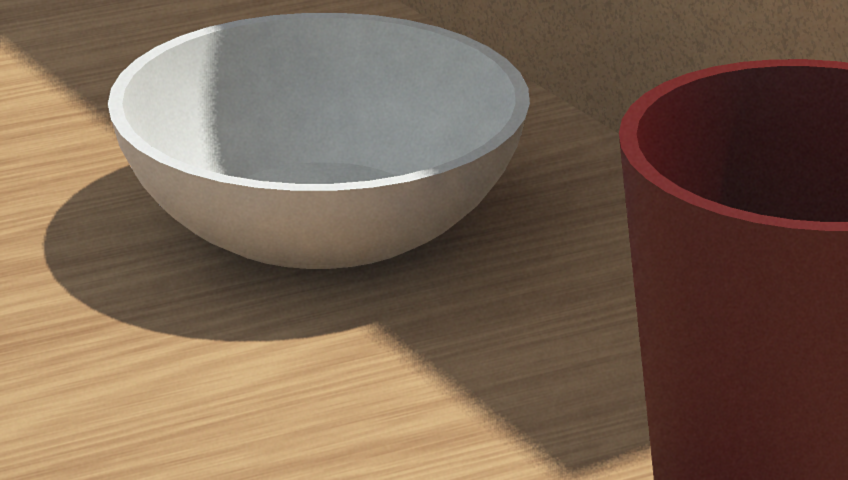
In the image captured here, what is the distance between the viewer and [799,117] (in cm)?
50.7

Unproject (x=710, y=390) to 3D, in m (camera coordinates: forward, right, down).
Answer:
(0.474, 0.048, 0.025)

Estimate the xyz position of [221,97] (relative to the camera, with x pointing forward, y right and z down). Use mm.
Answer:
(636, -46, -32)

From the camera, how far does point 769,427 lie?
0.472m

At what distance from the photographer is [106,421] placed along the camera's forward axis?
21.52 inches

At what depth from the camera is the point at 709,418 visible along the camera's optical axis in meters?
0.478

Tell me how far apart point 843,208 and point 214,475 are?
12.7 cm

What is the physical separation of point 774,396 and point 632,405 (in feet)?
0.283

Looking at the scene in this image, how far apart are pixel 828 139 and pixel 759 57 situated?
0.336 feet

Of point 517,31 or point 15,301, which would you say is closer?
point 15,301

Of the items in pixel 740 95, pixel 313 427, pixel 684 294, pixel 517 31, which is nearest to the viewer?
pixel 684 294

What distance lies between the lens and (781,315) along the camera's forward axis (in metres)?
0.459

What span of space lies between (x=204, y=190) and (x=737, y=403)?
14.4cm

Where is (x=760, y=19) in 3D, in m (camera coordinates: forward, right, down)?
(0.604, 0.072, -0.047)

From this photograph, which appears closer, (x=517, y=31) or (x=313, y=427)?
(x=313, y=427)

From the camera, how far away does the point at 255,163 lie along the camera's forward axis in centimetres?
63.4

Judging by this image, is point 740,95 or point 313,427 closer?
point 740,95

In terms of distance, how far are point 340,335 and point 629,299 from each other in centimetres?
6.2

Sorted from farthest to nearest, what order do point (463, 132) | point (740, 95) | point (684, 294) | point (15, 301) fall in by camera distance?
1. point (463, 132)
2. point (15, 301)
3. point (740, 95)
4. point (684, 294)

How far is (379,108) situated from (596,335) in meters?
0.093

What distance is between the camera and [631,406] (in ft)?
1.812

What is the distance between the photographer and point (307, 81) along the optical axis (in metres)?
0.644

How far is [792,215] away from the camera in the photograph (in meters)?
0.513
